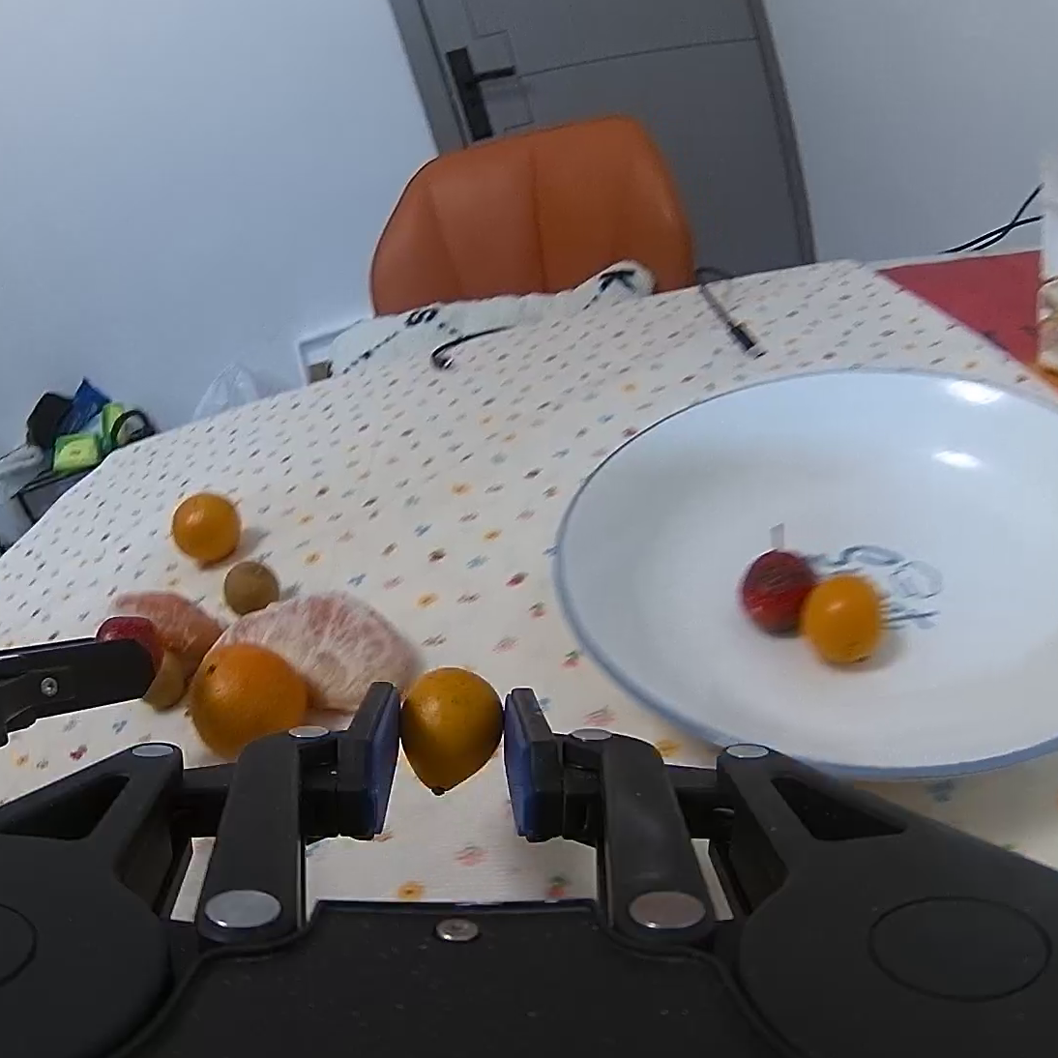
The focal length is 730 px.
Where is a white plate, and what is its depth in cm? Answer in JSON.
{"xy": [1017, 714], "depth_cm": 13.8}
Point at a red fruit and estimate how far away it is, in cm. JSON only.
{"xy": [776, 588], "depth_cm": 20.0}
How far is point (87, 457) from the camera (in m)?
1.770
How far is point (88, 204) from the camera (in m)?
1.622
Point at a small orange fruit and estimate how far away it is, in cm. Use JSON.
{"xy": [840, 617], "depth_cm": 17.9}
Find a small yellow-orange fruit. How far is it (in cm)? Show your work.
Position in the image: (452, 728)
Edge pixels: (451, 667), (451, 789)
Size in the image = 789 − 667 = 122 px
Actual size ≈ 2.2 cm
Depth = focal length × actual size / size in the image = 730 × 2.2 / 122 = 13.2 cm
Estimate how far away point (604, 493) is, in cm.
25.0
